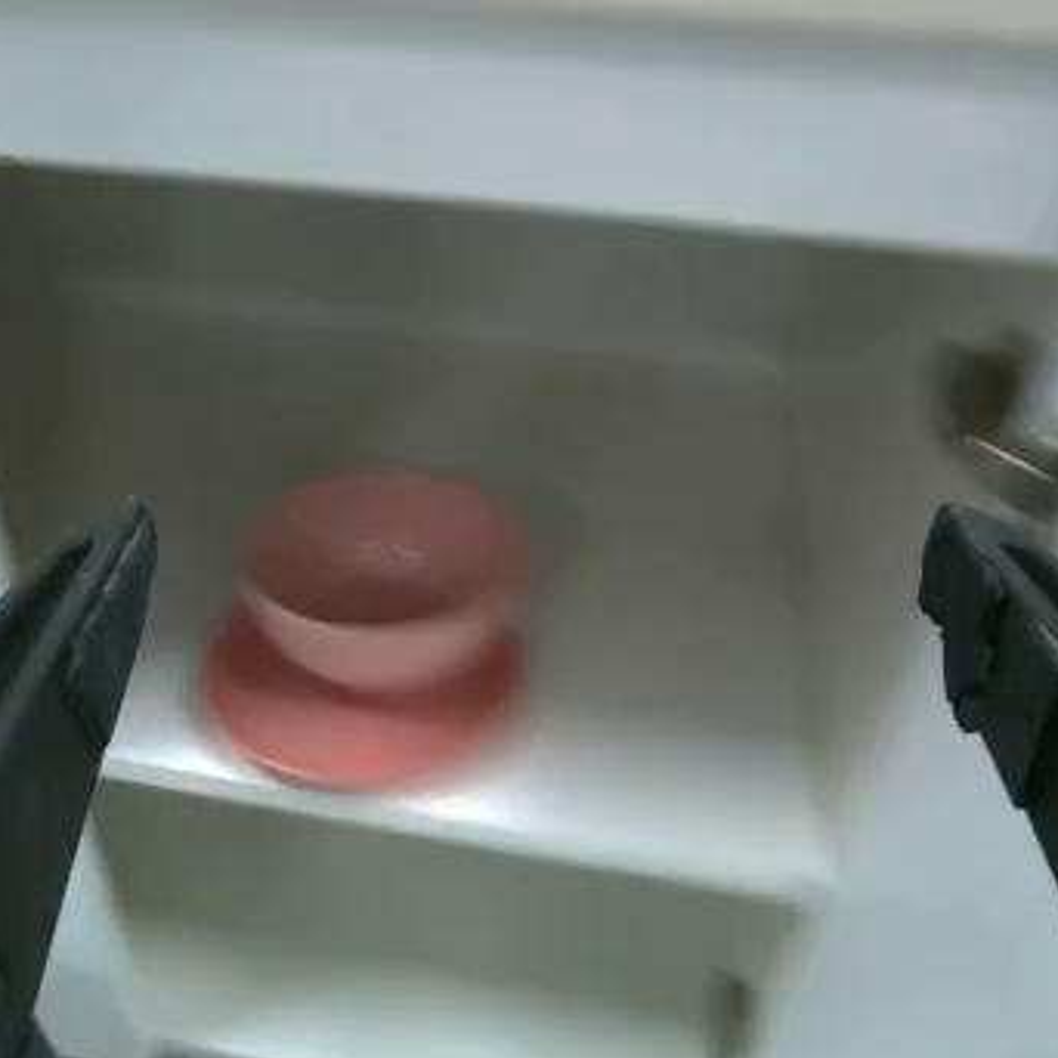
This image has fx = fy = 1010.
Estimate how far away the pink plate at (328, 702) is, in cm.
51.3
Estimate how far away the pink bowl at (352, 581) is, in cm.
51.3
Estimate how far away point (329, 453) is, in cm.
70.1
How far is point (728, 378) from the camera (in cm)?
78.0
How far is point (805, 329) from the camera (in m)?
0.690
